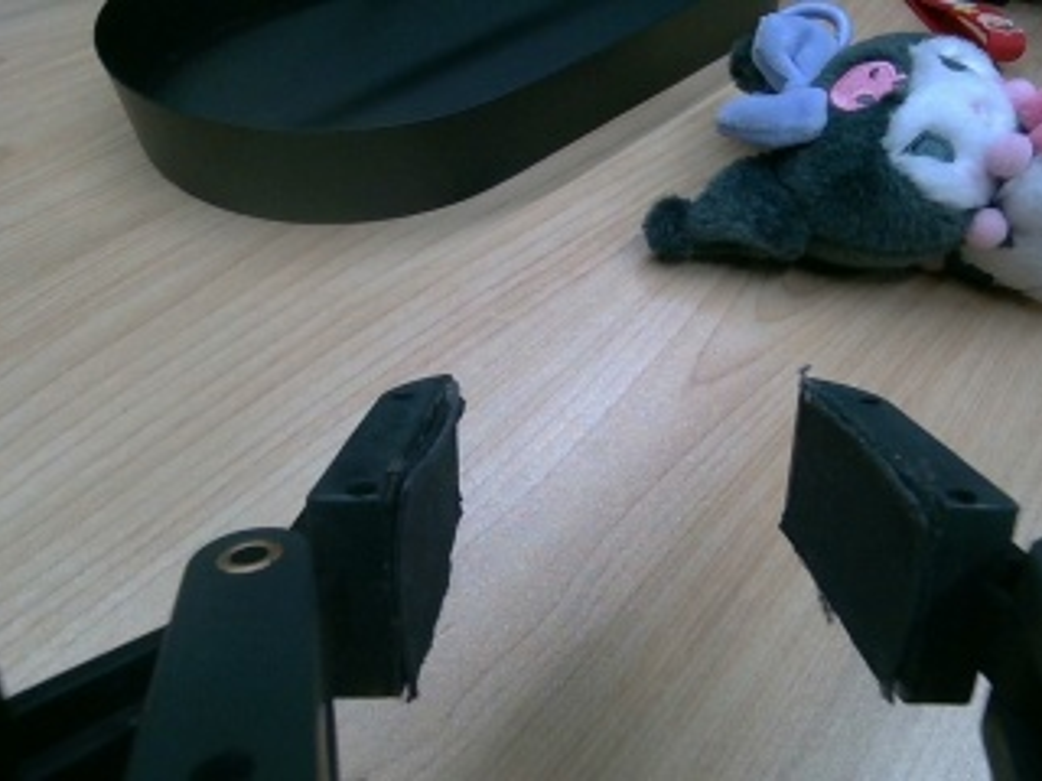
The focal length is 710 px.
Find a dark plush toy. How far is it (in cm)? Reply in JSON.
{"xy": [864, 196], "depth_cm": 17.9}
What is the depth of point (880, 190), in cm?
17.7
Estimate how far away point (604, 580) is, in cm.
14.5
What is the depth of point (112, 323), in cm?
18.4
